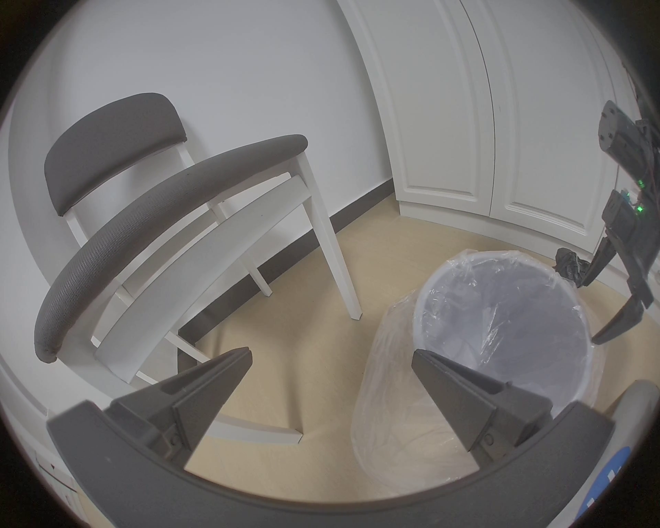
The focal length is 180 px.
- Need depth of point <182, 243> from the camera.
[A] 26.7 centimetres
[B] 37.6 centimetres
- B
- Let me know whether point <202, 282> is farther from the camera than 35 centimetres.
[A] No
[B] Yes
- A
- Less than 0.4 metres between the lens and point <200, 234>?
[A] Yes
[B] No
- B
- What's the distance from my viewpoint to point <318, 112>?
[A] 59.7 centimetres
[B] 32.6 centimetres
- A
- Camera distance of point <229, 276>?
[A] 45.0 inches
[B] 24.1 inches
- B
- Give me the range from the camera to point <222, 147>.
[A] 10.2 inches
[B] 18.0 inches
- B
